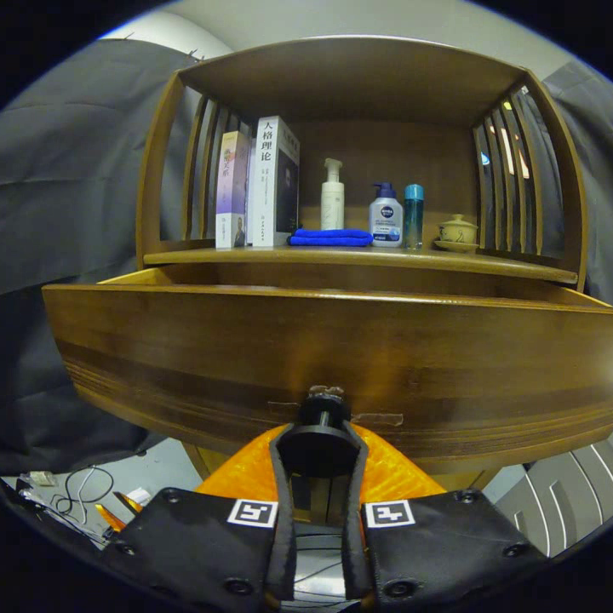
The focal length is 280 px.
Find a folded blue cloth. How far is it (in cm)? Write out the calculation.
Location: (331, 234)
Endpoints: (290, 237), (372, 237)
Apparent size = 372 - 290 = 82 px
Actual size: about 13.5 cm
Distance from the camera = focal length * actual size / apparent size = 280 * 13.5 / 82 = 46.1 cm
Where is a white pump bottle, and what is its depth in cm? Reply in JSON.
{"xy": [332, 196], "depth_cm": 47.3}
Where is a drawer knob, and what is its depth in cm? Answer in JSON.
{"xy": [323, 411], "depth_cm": 13.2}
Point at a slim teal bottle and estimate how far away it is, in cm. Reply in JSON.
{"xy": [414, 215], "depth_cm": 46.8}
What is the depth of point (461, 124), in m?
0.435
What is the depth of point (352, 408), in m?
0.143
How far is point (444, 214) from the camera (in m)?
0.540
